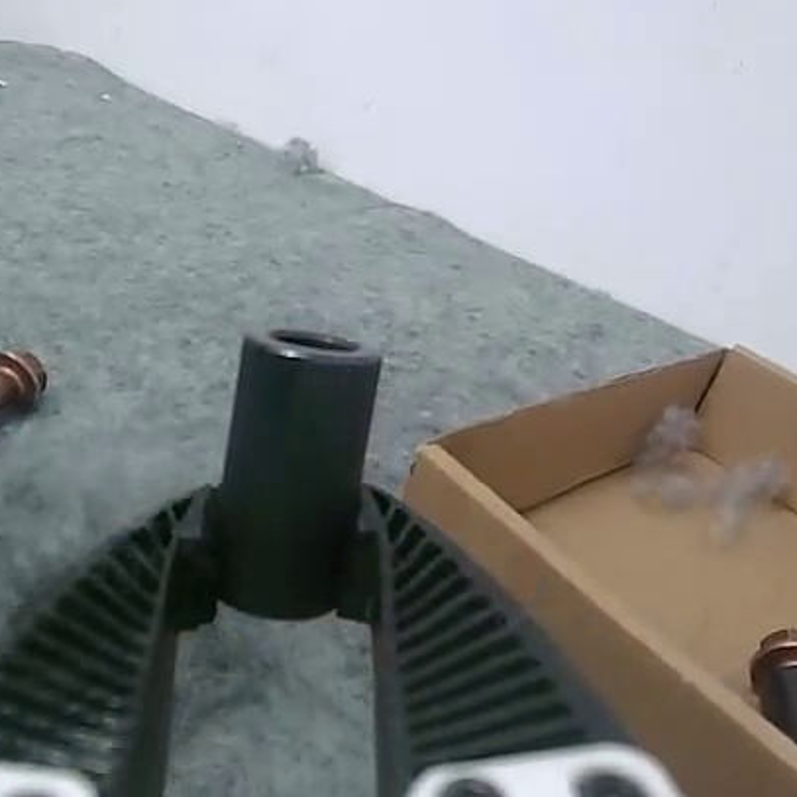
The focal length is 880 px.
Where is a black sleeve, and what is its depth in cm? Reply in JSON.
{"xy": [301, 446], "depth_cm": 11.4}
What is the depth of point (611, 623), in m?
0.175
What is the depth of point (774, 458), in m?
0.292
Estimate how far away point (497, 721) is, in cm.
8.3
